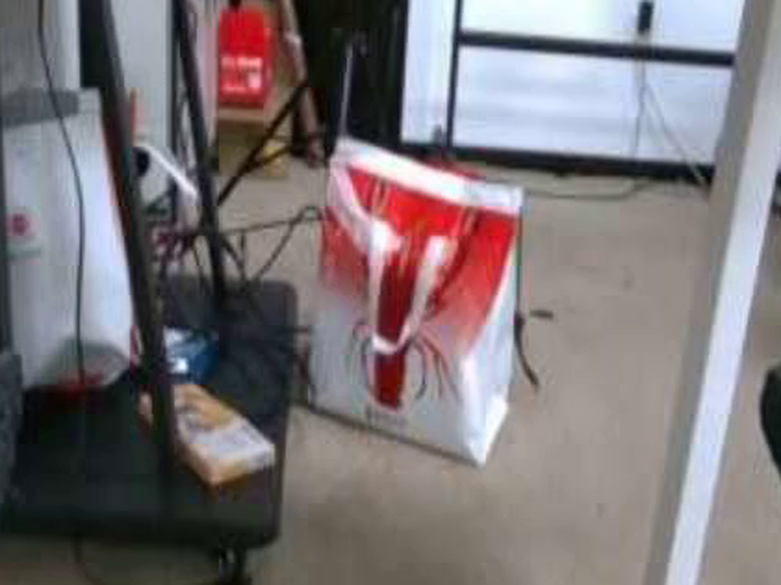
Camera-to-red-and-white bag located at x=416, y=305 range (metres)?
=> roughly 1.29 meters
How wide should I open the fingers to get around the red-and-white bag located at x=416, y=305 (metres)?
=> roughly 0.29 meters
